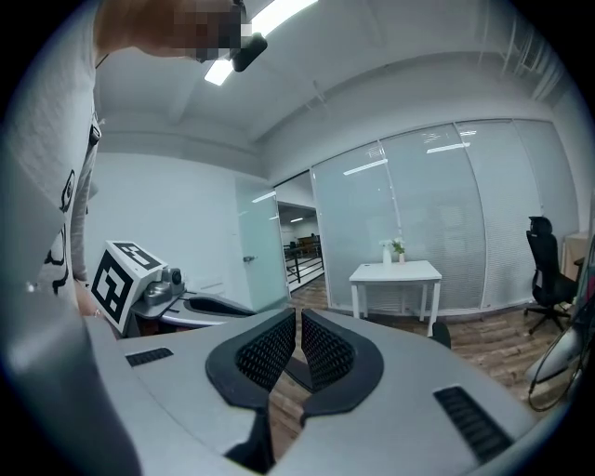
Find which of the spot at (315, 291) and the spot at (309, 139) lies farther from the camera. Of the spot at (315, 291) and the spot at (309, 139), the more remote from the camera is the spot at (315, 291).
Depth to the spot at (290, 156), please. The spot at (290, 156) lies at roughly 2.31 m from the camera.
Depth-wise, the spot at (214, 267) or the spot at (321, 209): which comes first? Of the spot at (321, 209) and the spot at (214, 267), the one nearer the lens is the spot at (214, 267).
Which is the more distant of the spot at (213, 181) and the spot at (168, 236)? From the camera's viewpoint, the farther of the spot at (213, 181) and the spot at (168, 236) is the spot at (213, 181).
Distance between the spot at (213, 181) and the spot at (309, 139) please The spot at (213, 181) and the spot at (309, 139) sit about 1.65 m from each other.
